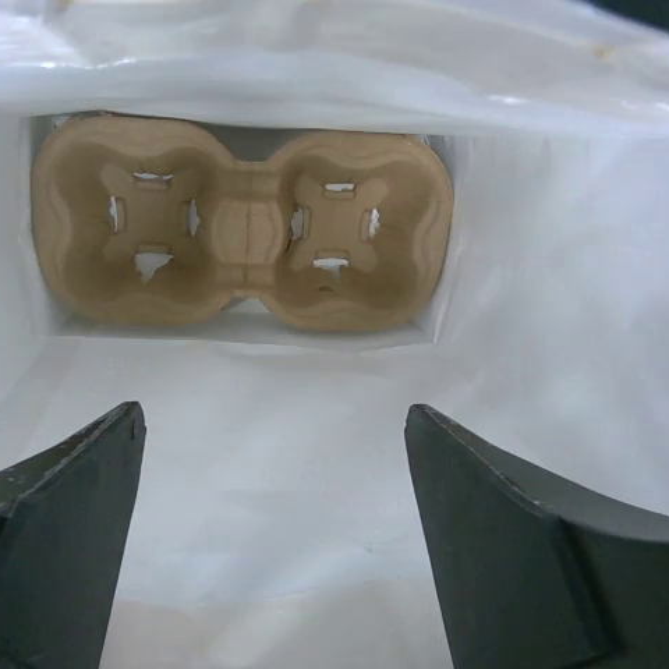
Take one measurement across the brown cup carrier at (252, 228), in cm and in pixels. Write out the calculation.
Real span ~ 21.3 cm
Opposite edges: (34, 214), (447, 241)
Span in pixels = sqrt((447 - 34)**2 + (241 - 214)**2) = 414 px
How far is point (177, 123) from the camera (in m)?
0.259
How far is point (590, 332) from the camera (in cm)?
17.5
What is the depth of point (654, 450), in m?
0.142
